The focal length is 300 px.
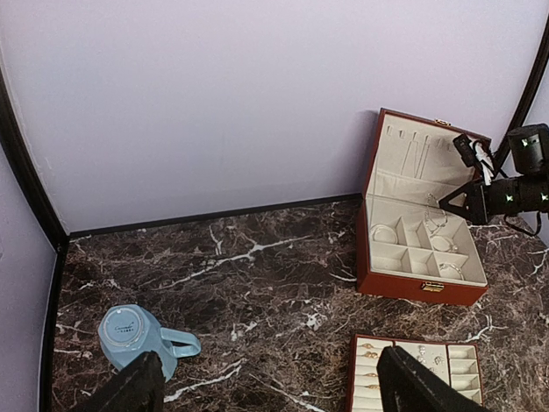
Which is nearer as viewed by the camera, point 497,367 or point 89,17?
point 89,17

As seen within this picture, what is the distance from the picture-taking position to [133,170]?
1.567 ft

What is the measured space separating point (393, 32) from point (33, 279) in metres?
0.752

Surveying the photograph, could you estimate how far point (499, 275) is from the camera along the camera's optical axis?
1.647 feet

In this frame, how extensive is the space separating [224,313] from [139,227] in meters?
0.242

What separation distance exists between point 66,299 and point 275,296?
13.59 inches

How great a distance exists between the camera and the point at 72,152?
1.367 ft

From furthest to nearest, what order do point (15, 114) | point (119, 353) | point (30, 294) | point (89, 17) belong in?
1. point (30, 294)
2. point (15, 114)
3. point (89, 17)
4. point (119, 353)

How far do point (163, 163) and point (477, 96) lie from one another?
71.3 centimetres

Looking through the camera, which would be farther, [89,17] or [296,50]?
[296,50]

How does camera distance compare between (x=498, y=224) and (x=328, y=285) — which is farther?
(x=498, y=224)

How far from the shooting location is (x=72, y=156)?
0.421 metres

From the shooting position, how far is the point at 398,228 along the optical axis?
0.558m

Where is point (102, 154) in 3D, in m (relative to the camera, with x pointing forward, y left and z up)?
(0.439, 0.286, 0.086)

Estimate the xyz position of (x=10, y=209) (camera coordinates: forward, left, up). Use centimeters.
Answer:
(35.4, 42.3, -0.5)

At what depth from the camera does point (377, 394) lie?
317mm

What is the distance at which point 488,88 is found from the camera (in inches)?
22.58

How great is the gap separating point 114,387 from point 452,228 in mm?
634

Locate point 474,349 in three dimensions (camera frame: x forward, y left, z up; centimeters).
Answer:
(36.1, -31.3, -22.2)

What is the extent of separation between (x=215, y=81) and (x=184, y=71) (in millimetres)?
49

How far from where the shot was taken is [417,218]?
553mm

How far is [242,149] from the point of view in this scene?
517 millimetres

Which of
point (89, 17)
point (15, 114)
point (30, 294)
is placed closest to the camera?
point (89, 17)
